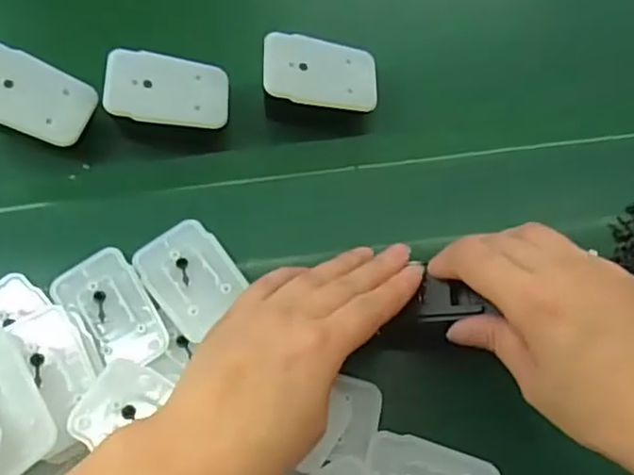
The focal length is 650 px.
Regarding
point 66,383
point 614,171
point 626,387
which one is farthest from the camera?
point 614,171

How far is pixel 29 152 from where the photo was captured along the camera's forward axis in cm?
38.5

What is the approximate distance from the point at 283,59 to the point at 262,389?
7.65 inches

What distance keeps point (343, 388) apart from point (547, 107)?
5.275 ft

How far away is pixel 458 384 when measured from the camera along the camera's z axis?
37.4 cm

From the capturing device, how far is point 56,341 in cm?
33.1

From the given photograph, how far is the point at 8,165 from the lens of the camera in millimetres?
388

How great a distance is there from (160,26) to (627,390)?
0.680m

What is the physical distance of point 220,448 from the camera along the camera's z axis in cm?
25.4

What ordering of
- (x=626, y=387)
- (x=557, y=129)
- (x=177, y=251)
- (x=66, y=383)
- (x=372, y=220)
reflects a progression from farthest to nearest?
(x=557, y=129) → (x=372, y=220) → (x=177, y=251) → (x=66, y=383) → (x=626, y=387)

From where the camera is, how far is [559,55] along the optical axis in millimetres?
1742

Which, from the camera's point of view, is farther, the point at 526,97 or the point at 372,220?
the point at 526,97

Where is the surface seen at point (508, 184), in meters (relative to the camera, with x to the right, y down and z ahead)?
(0.221, -0.062, 0.751)

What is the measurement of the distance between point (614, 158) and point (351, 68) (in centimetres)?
40.3

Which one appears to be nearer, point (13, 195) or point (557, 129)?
point (13, 195)

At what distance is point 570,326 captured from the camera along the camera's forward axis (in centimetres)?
25.5

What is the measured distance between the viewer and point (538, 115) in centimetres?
176.7

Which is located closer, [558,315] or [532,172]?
[558,315]

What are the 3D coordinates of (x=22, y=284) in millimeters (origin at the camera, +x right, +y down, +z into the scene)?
(-160, 25, 353)

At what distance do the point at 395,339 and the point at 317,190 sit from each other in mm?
431

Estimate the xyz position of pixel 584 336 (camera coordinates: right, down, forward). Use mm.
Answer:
(104, 39, 253)

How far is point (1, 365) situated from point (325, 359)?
0.539 ft

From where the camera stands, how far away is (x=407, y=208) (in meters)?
0.804
